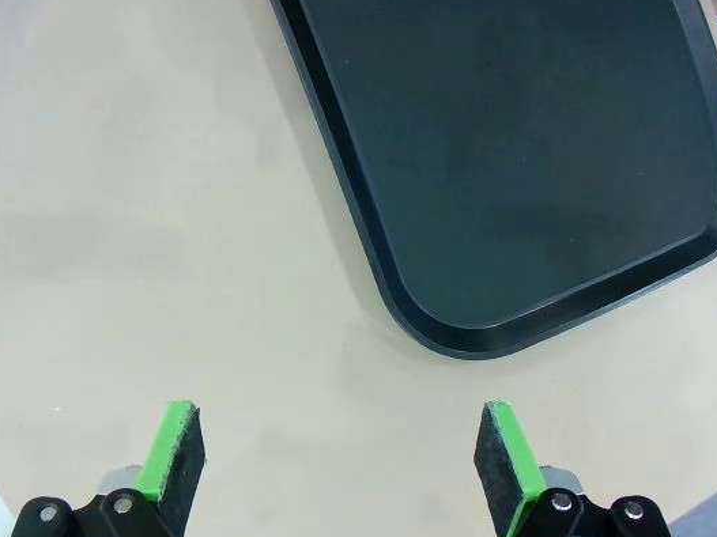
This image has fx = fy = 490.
From where the picture was taken, the spot at pixel (x=426, y=336) is about 25.2 centimeters away.
The distance between the camera and the spot at pixel (x=295, y=428) comes out to 26.9 centimeters.
The spot at pixel (x=497, y=313) has a depth from the camera of 26.5 centimeters.
